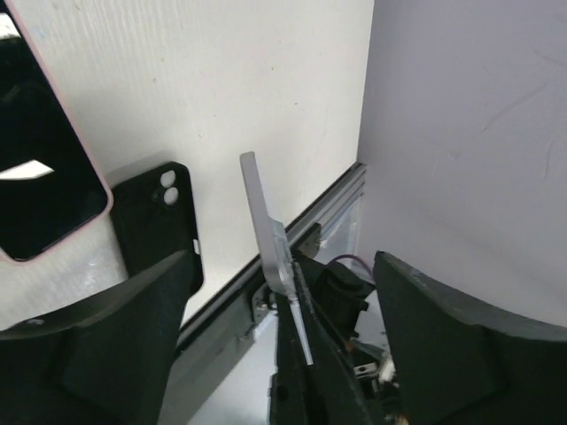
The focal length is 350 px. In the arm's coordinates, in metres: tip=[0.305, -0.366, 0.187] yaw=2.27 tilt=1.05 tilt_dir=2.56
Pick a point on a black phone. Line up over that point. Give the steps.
Black phone: pixel (54, 190)
Spot straight below the gripper: (67, 168)
Gap right in the image ≈ -0.012 m
Gap up in the image ≈ -0.011 m
Image right, in the arm's axes = (cos(yaw), sin(yaw)) = (cos(2.27), sin(2.27)) = (-0.644, 0.765)
Image up, in the arm's axes = (-sin(yaw), cos(yaw)) = (-0.765, -0.644)
Move = gap right * image right + gap up * image up = -0.012 * (-0.644, 0.765) + (-0.011) * (-0.765, -0.644) = (0.016, -0.002) m
Goal = tip + move = (0.305, -0.366) + (0.016, -0.002) = (0.321, -0.368) m
Distance to move = sqrt(0.016^2 + (-0.002)^2) = 0.016 m
Lined up before moving (within 0.02 m)? 0.016 < 0.02, so yes
